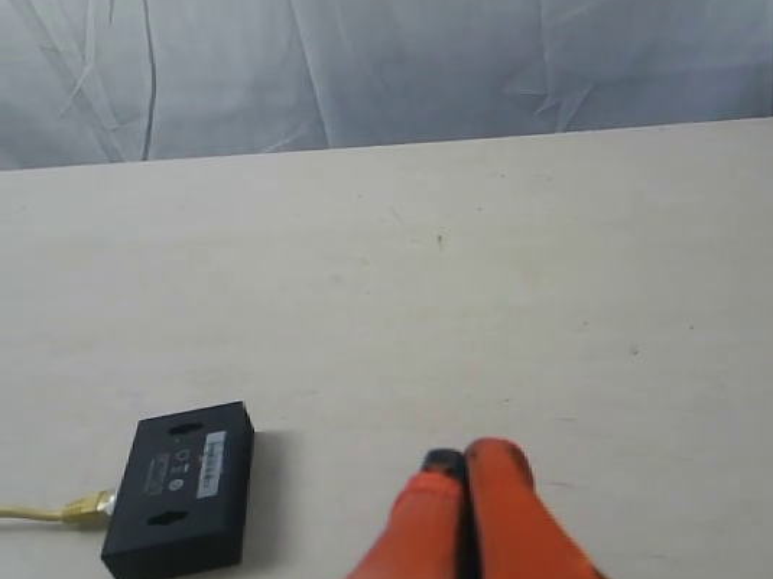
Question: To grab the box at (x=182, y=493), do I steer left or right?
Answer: Should be left.

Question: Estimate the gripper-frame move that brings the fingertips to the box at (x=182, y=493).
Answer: You'd move 12.5 cm left, 11.7 cm down and 17.6 cm forward.

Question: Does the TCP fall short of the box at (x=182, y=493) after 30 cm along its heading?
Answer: no

